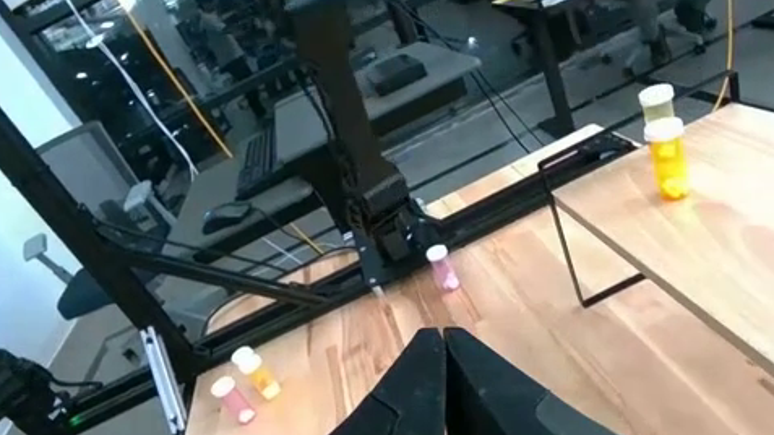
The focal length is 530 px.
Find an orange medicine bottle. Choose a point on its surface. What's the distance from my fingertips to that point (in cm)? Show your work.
Where the fingertips would meet: pixel (449, 347), depth ~ 10.9 cm
Orange medicine bottle: pixel (249, 362), depth ~ 65.8 cm
Forward = object depth - fingertip depth = 65.8 - 10.9 = 54.9 cm
Right of the fingertips ~ -19.8 cm
Down from the fingertips ~ 11.2 cm
Straight-line distance = sqrt(forward**2 + right**2 + down**2) = sqrt(54.9**2 + (-19.8)**2 + 11.2**2) = 59.4 cm
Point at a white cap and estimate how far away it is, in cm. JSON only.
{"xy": [664, 129], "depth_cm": 41.1}
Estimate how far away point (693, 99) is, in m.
2.62
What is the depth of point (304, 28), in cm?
55.3
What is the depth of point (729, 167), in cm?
42.6
